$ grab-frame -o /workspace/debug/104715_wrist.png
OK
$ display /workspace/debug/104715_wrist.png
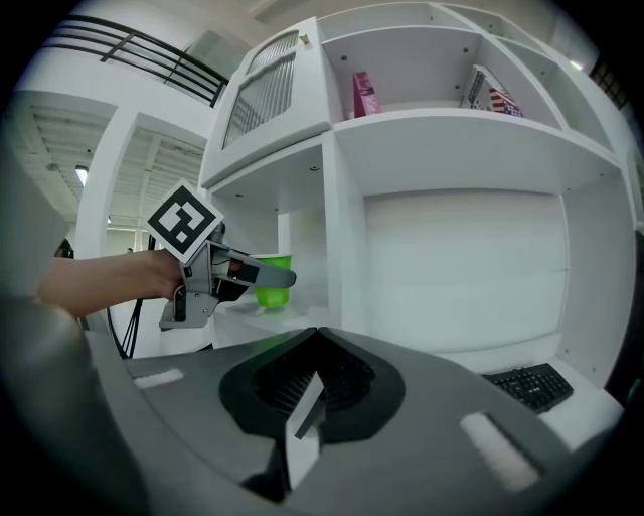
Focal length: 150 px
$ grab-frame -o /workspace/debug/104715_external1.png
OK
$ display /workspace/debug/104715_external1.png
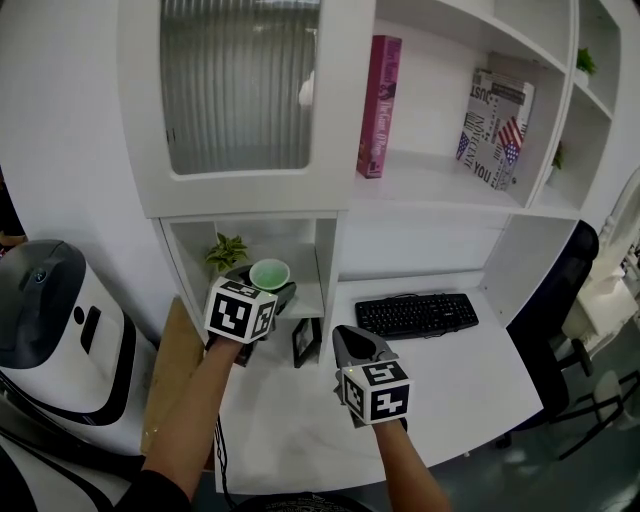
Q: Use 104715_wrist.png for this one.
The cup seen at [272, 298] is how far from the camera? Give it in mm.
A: around 215 millimeters
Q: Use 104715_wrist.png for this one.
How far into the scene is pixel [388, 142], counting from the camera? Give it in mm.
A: around 172 millimeters
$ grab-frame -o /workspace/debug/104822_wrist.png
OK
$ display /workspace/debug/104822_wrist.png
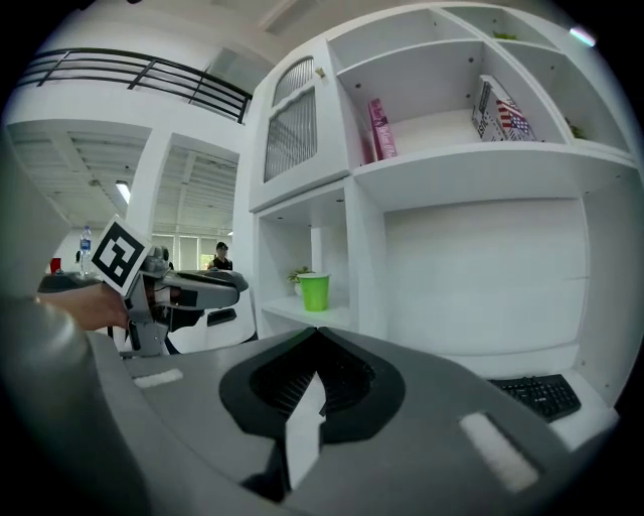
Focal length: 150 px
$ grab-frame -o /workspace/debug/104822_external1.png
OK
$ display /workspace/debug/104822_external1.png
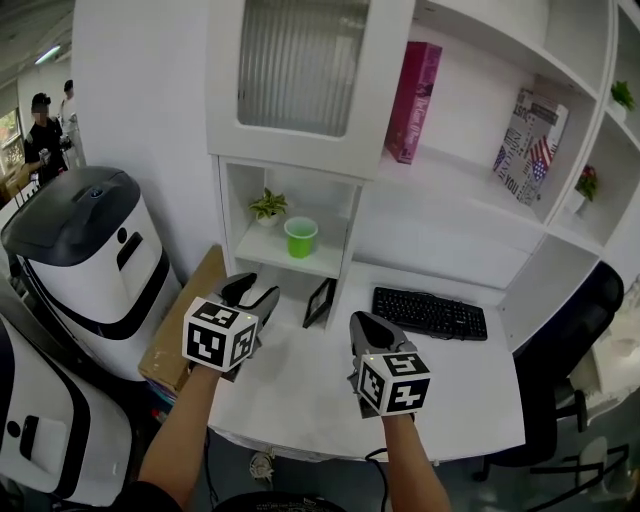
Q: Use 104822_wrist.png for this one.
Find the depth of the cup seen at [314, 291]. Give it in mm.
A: around 305 millimeters
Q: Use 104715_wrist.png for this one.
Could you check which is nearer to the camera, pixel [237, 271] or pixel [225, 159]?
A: pixel [237, 271]
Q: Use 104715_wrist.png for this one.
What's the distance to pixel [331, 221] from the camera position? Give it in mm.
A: around 159 millimeters
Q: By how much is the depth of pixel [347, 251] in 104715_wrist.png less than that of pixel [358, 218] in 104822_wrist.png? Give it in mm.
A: 58 millimeters
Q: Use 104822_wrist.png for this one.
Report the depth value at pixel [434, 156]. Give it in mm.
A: around 159 millimeters
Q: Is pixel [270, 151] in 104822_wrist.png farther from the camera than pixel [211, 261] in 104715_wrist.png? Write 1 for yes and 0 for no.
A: 1
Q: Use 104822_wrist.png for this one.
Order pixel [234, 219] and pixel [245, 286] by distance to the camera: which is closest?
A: pixel [245, 286]
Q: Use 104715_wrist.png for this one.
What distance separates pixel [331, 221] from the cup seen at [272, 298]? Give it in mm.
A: around 143 millimeters
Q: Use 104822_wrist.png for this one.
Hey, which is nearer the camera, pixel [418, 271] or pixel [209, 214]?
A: pixel [418, 271]
